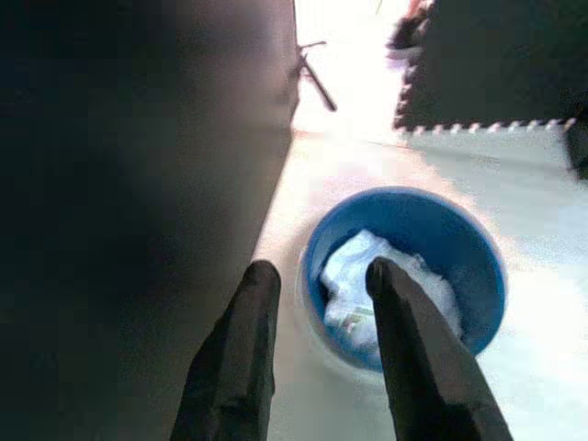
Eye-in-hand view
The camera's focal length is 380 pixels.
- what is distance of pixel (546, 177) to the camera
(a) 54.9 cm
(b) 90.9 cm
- b
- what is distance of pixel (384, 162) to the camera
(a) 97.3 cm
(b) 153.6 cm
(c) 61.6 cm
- a
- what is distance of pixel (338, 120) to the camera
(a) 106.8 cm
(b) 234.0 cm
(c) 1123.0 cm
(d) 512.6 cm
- a
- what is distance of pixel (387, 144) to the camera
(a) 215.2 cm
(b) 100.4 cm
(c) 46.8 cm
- b
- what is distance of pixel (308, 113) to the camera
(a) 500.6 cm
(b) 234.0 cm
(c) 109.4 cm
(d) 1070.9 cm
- c
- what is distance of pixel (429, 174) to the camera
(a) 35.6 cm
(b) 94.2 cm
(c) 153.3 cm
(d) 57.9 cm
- b
